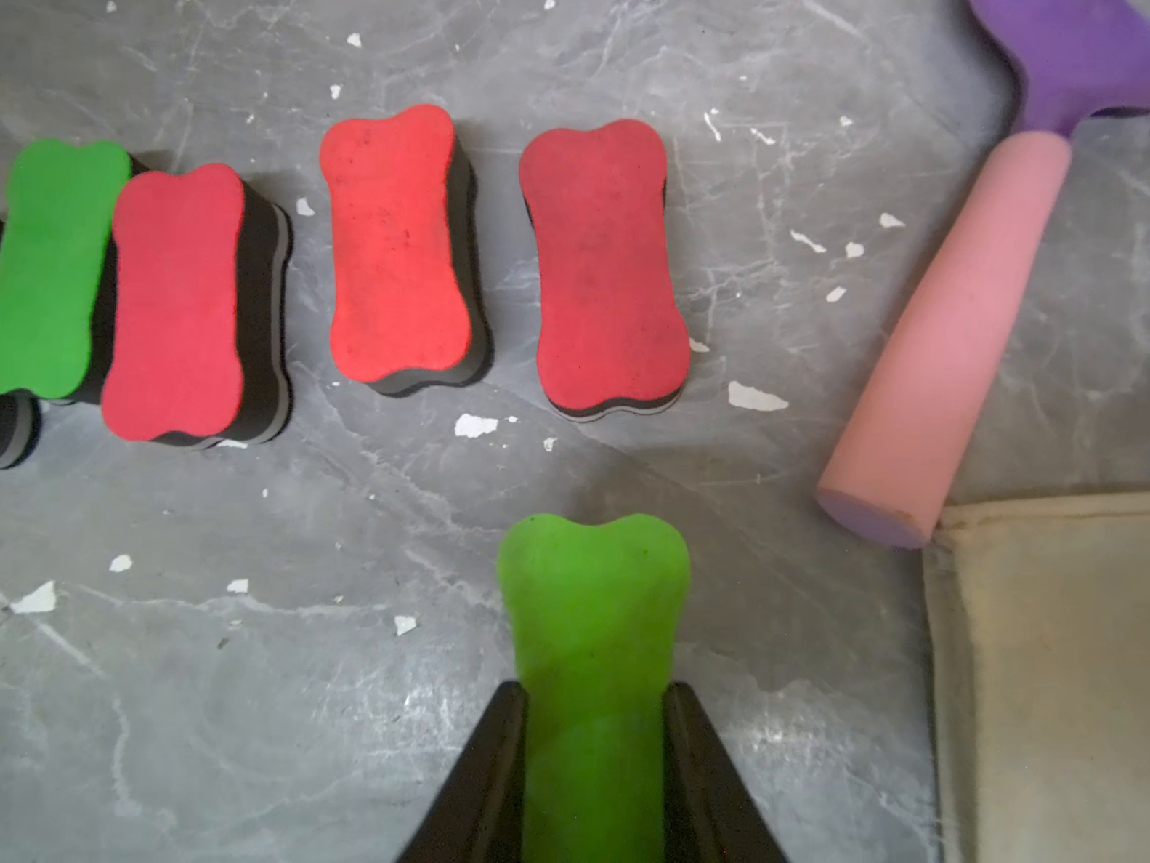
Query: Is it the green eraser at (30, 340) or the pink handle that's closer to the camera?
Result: pink handle
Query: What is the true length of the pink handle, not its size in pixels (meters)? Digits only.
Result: 0.105
